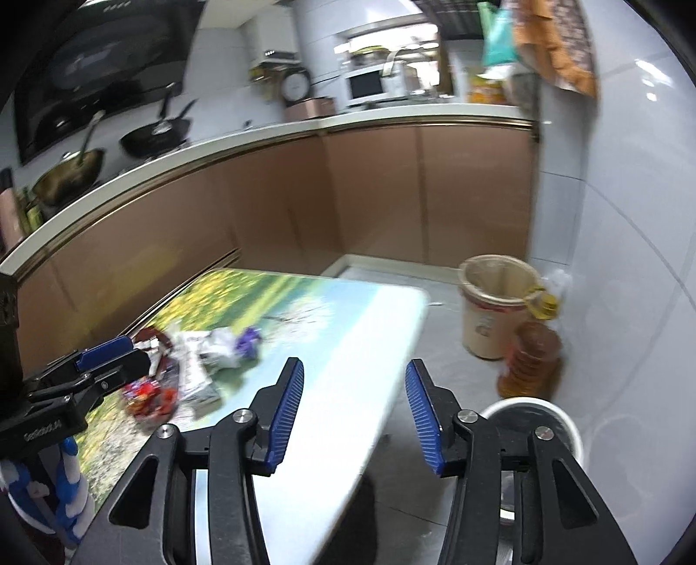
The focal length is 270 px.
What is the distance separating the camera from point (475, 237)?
100.5 centimetres

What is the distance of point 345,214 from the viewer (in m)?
1.272

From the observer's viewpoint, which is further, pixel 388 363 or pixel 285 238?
pixel 285 238

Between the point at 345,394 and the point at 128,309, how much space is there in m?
0.661

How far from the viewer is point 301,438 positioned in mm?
253

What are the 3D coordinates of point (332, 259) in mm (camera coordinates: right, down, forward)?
(-110, -187, 1338)

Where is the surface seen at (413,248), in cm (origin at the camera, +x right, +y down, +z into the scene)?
(27.0, -21.8, 119.3)

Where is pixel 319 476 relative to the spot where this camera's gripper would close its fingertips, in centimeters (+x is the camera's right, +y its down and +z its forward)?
(-3.5, 13.7, 8.6)

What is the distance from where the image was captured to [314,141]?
40.90 inches

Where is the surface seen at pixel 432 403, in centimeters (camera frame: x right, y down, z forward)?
(2.6, 3.6, 8.3)

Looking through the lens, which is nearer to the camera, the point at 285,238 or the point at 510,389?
the point at 510,389

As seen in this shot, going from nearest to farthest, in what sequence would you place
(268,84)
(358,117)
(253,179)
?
(253,179)
(358,117)
(268,84)

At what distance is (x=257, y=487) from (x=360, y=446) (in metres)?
0.116

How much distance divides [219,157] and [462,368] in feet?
3.415

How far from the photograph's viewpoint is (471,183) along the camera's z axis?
0.884 metres

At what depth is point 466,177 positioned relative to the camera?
0.881 metres

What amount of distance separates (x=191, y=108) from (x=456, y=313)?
163.2 centimetres

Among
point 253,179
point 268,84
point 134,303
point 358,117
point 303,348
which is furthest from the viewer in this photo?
point 268,84

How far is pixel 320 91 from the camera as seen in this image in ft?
4.602

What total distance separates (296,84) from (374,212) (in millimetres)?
1076

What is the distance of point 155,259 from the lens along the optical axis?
59.7 centimetres

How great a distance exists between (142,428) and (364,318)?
0.384 m

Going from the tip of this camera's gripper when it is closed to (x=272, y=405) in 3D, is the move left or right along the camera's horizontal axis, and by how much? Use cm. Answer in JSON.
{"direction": "left", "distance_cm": 2.8}

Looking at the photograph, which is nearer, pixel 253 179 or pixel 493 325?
pixel 493 325

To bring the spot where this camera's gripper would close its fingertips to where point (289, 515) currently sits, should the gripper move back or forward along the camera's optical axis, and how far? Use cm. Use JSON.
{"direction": "forward", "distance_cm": 5.2}

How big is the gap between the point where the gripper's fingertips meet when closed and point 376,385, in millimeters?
181

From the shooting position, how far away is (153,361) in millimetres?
318
